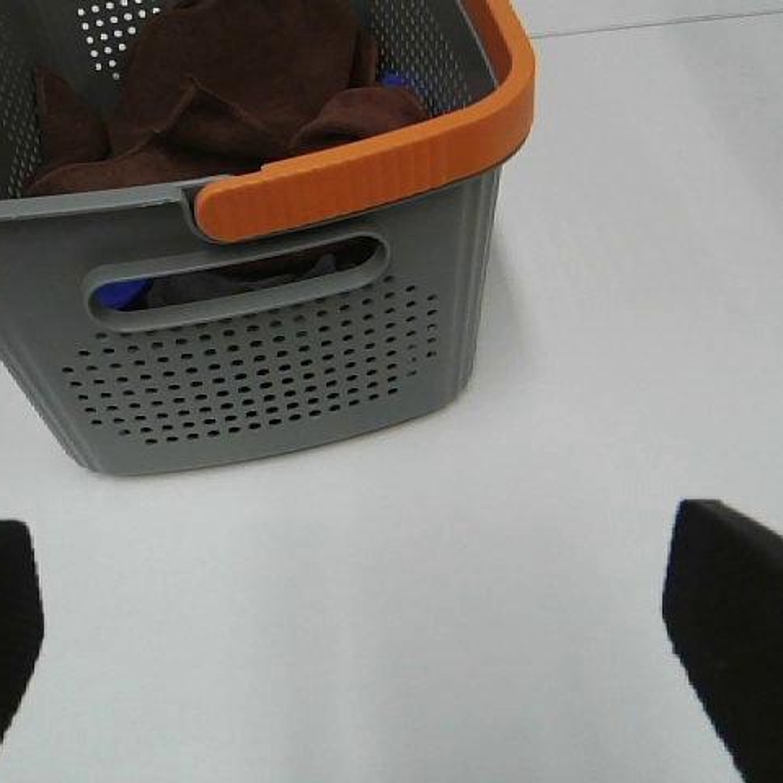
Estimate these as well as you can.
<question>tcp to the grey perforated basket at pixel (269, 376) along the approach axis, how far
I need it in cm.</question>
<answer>I'd say 24.5 cm.</answer>
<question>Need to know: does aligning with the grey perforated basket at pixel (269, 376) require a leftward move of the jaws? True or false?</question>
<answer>true</answer>
